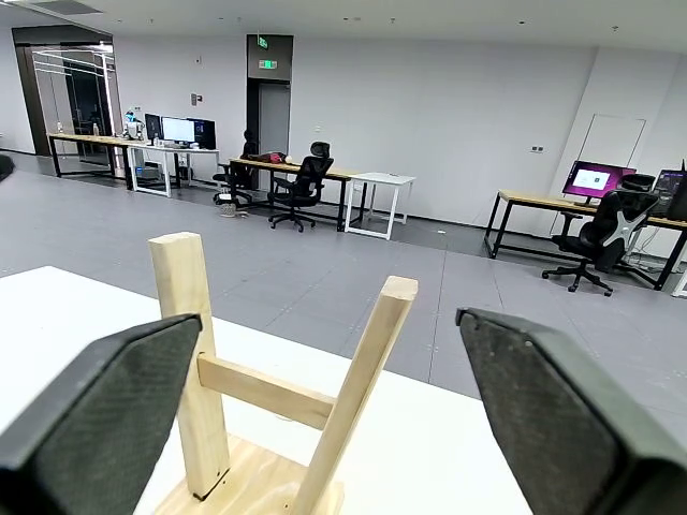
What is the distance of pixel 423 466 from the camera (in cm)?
33.1

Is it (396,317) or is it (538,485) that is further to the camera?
(396,317)

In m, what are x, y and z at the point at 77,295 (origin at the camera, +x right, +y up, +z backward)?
(-0.443, -0.027, -0.552)

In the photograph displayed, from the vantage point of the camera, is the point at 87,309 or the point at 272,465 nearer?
the point at 272,465

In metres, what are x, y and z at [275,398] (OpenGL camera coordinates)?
(-0.040, -0.074, -0.203)

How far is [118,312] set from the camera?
1.702 feet

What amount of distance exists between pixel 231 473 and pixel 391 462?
0.507 feet

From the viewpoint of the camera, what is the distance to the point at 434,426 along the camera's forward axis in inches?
14.79

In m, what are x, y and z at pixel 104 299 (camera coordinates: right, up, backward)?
(-0.392, -0.034, -0.546)

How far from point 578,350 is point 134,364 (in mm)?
91

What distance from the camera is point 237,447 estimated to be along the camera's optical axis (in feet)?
1.059

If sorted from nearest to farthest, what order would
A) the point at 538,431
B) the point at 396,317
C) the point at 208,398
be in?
the point at 538,431, the point at 396,317, the point at 208,398

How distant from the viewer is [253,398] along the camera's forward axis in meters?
0.210

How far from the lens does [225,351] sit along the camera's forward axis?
462mm

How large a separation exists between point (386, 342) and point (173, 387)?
0.098 metres

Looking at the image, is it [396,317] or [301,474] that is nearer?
[396,317]

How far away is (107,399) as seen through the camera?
61mm

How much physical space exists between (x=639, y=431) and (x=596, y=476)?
1.0 centimetres

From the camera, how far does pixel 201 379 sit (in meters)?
0.223

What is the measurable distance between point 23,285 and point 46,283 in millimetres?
36

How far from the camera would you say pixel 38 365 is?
40.4 cm

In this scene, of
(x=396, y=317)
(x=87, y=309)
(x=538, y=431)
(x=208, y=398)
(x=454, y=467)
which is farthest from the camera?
(x=87, y=309)

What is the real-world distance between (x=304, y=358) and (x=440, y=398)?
18.9cm
